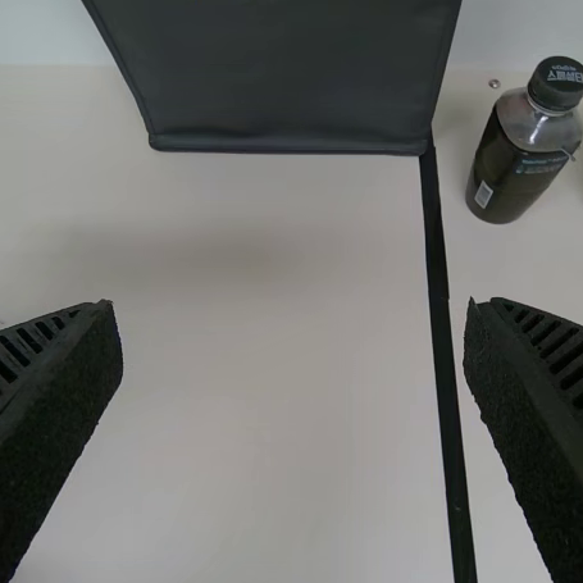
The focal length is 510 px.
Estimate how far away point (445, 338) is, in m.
0.458
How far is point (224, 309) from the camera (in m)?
0.469
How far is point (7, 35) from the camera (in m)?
0.565
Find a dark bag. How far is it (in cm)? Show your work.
Pixel: (238, 63)
Endpoints: (118, 64), (445, 64)
Span in the image = 445 - 118 = 327 px
Actual span ≈ 29.4 cm
Depth = focal length · actual span / span in the image = 510 · 29.4 / 327 = 45.9 cm
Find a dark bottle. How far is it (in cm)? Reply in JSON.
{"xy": [534, 131], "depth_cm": 39.3}
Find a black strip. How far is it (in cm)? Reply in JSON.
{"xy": [435, 233], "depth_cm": 50.4}
